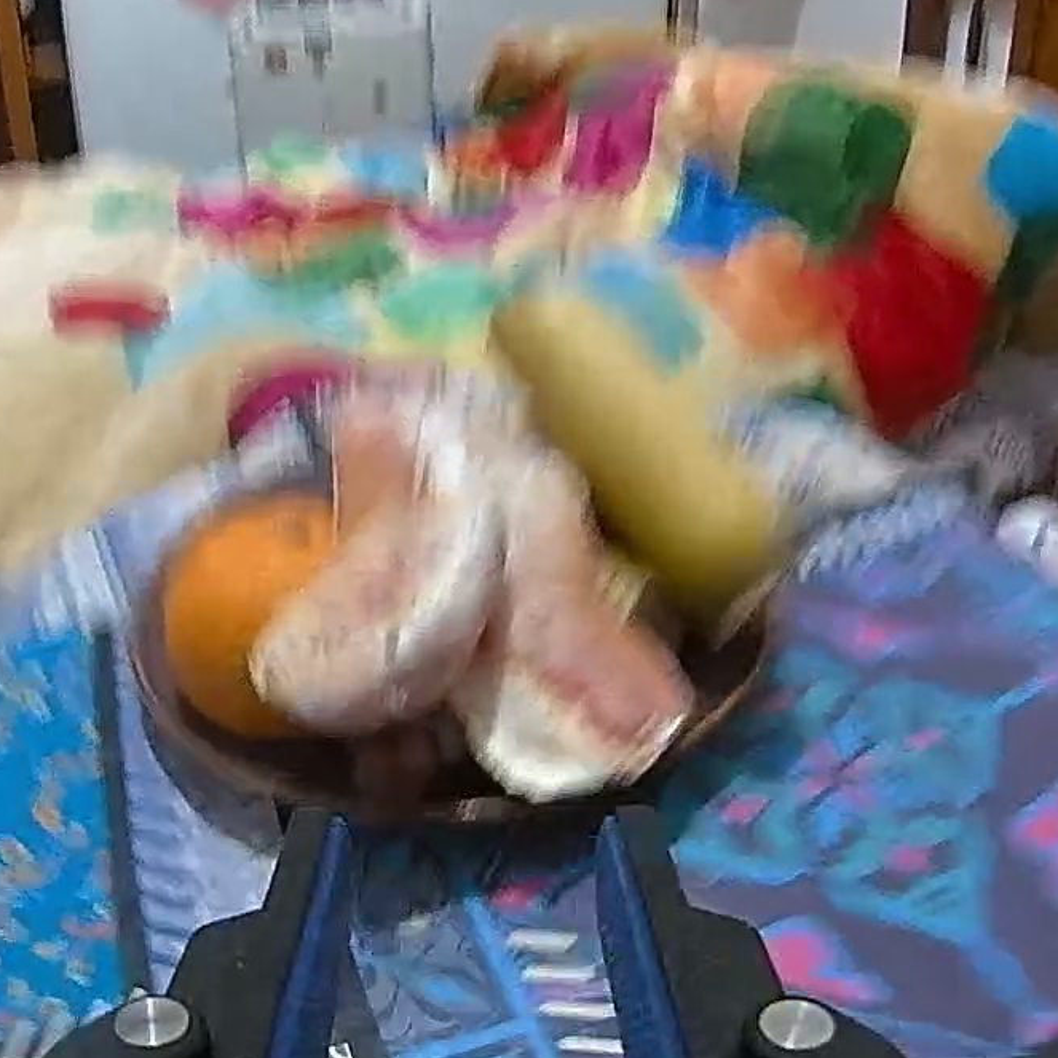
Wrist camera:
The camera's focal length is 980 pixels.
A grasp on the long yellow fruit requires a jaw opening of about 0.041 metres.
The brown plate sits 0.243 metres from the camera.
